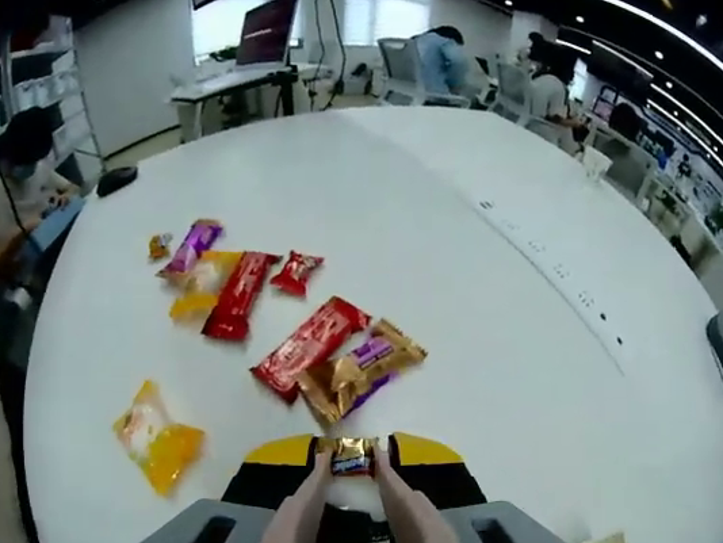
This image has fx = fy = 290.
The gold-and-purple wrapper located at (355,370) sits 15.3 cm from the camera.
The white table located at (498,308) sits 22.3 cm from the camera.
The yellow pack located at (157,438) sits 11.6 cm from the camera.
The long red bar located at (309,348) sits 17.4 cm from the camera.
